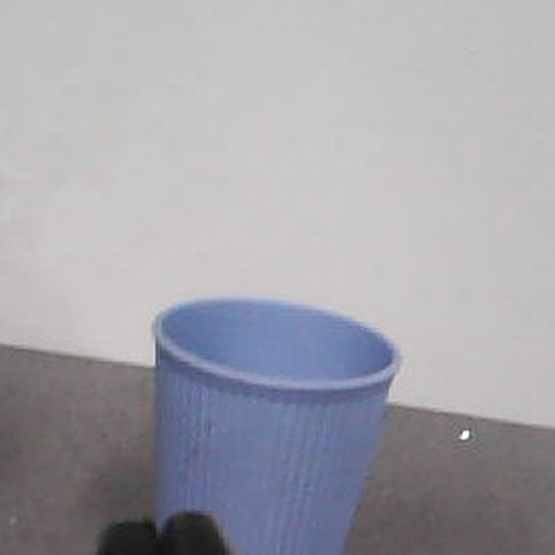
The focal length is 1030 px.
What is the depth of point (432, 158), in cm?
54.5
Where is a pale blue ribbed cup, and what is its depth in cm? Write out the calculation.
Location: (272, 387)
Endpoints: (157, 432), (360, 493)
Apparent size = √((360 - 157)² + (493 - 432)²) = 212 px
Real size ≈ 6.8 cm
Distance from the camera = focal length · real size / apparent size = 1030 · 6.8 / 212 = 33.0 cm
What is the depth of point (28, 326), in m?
0.612
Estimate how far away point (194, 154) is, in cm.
56.3
